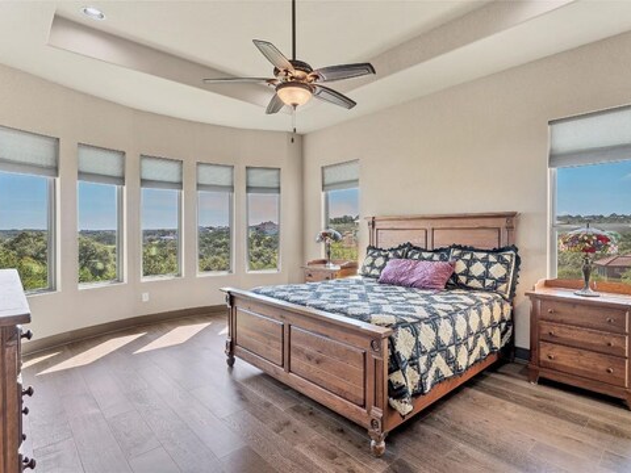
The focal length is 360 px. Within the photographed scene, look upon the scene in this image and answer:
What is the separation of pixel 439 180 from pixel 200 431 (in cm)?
335

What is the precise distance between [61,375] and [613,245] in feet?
15.7

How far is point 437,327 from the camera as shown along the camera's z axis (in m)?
2.38

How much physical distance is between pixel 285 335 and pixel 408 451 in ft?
3.91

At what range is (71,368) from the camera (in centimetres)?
350

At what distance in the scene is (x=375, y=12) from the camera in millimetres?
3006

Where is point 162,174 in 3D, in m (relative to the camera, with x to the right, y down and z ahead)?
(-2.10, -0.87, 5.17)

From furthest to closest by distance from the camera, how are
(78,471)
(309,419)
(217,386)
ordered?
(217,386), (309,419), (78,471)

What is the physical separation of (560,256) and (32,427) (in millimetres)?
4355

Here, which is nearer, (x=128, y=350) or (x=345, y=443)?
(x=345, y=443)

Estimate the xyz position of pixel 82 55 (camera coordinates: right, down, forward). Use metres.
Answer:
(-2.07, -1.62, 3.41)

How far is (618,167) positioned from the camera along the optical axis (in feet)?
9.39

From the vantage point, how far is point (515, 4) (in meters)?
2.66

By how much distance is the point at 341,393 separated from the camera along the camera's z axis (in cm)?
234

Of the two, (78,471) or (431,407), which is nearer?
(78,471)

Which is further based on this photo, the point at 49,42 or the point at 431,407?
the point at 49,42

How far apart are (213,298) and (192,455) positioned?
3.52 m

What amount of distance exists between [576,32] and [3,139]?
5335 mm

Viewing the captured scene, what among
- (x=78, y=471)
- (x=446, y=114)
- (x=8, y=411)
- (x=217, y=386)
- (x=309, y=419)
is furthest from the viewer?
(x=446, y=114)

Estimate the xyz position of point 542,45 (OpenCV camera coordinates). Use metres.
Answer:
(1.99, -1.67, 2.95)

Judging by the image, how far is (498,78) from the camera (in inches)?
138

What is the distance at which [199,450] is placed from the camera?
2.20 m

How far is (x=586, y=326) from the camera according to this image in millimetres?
2555
